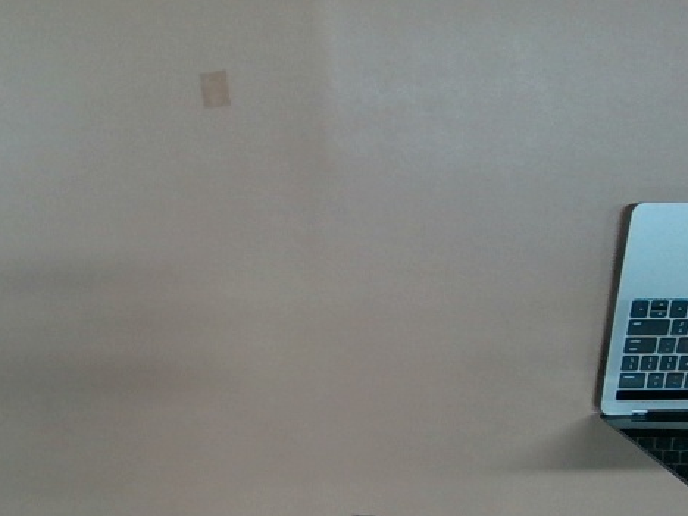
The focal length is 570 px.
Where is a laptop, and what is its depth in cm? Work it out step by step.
Pixel: (662, 397)
Endpoints: (663, 203), (663, 463)
Size in the image = 463 − 203 = 260 px
Physical size ≈ 23.7 cm
Distance from the camera = focal length × physical size ÷ size in the image = 570 × 23.7 ÷ 260 = 52.0 cm
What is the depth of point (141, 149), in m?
0.513
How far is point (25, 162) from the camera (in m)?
0.517
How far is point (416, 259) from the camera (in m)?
0.538
